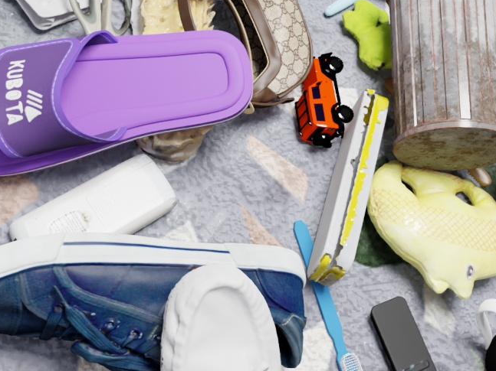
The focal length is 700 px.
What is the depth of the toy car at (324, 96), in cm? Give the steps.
Edges: (322, 54), (329, 148)
Physical size ≈ 10.0 cm
Size in pixels = √((329 − 322)² + (148 − 54)²) = 94 px
Depth = focal length × physical size / size in pixels = 700 × 10.0 / 94 = 74.5 cm
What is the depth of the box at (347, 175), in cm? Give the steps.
Edges: (376, 92), (325, 285)
Physical size ≈ 19.8 cm
Size in pixels = √((376 − 325)² + (285 − 92)²) = 200 px
Depth = focal length × physical size / size in pixels = 700 × 19.8 / 200 = 69.3 cm
